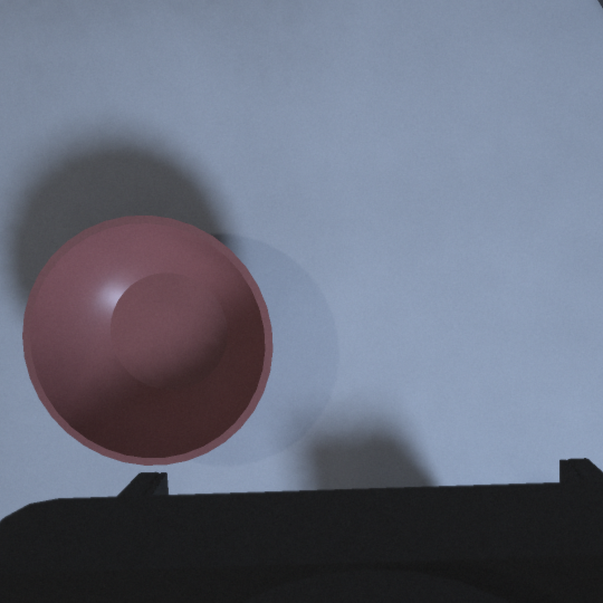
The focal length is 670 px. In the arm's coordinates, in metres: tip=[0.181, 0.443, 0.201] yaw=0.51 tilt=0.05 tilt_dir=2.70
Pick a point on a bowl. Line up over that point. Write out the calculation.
Bowl: pixel (147, 340)
Where the gripper would land: (368, 363)
Offset right in the picture ≈ -0.093 m
Offset up in the picture ≈ 0.014 m
Picture right, in the arm's axes = (cos(yaw), sin(yaw)) = (cos(0.51), sin(0.51)) = (0.873, 0.488)
Picture up, in the arm's axes = (-sin(yaw), cos(yaw)) = (-0.488, 0.873)
Move = offset right * picture right + offset up * picture up = -0.093 * (0.873, 0.488) + 0.014 * (-0.488, 0.873) = (-0.088, -0.033) m
Target = tip + move = (0.181, 0.443) + (-0.088, -0.033) = (0.093, 0.410) m
Distance to move = sqrt((-0.088)^2 + (-0.033)^2) = 0.094 m
Already lined up (within 0.02 m)? 0.094 >= 0.02, so no
